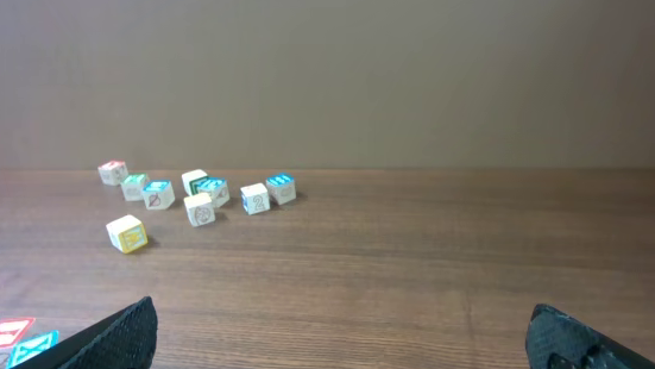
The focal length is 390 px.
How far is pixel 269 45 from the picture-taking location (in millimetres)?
572

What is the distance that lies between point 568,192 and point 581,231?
10.3cm

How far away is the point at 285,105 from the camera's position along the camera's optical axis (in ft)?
2.001

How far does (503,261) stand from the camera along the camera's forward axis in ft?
1.299

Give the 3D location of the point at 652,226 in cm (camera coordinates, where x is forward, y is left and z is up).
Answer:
(43.0, -37.8, -4.9)

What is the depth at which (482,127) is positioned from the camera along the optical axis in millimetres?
579

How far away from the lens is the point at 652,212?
45.5 cm

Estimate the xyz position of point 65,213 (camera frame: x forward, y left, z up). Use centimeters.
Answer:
(56.1, 37.2, -4.1)

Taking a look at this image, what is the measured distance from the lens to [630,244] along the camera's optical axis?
15.91 inches

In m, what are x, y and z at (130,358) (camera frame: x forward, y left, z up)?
(0.085, 0.043, -0.038)

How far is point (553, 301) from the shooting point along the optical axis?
1.114 ft

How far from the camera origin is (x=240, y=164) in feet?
2.203

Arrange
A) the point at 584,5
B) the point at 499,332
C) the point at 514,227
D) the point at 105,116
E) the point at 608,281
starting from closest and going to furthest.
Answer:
the point at 499,332, the point at 608,281, the point at 514,227, the point at 584,5, the point at 105,116

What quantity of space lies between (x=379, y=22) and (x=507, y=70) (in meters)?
0.194

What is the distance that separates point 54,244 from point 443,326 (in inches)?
18.53

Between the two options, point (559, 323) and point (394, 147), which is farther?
point (394, 147)

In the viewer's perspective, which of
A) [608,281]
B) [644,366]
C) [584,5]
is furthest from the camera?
[584,5]

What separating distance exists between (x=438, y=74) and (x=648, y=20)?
27.4 centimetres

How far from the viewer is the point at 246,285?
39.4 cm

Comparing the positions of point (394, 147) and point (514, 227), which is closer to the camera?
point (514, 227)

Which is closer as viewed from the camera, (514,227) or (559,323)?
(559,323)

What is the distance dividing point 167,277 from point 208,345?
0.117 m

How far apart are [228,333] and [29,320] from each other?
16.3cm
